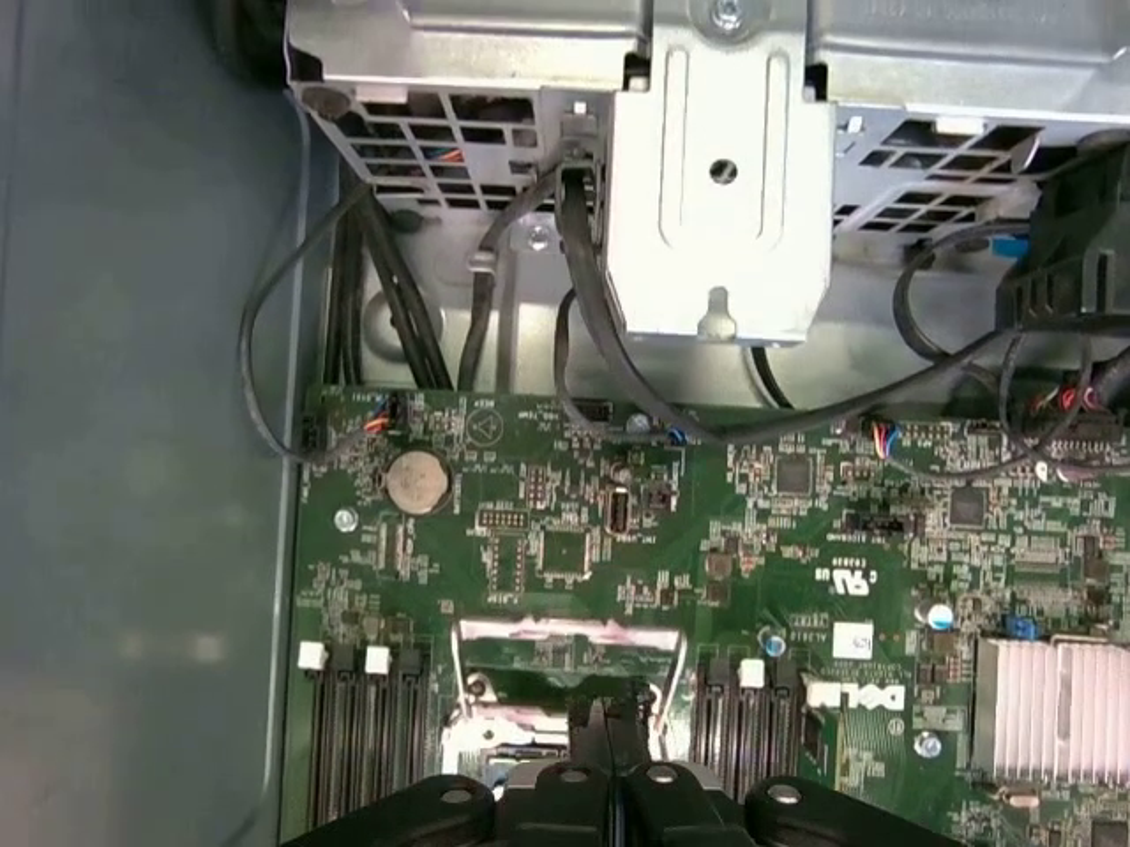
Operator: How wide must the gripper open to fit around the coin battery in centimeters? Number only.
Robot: 2.0
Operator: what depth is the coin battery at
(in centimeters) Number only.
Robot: 22.5
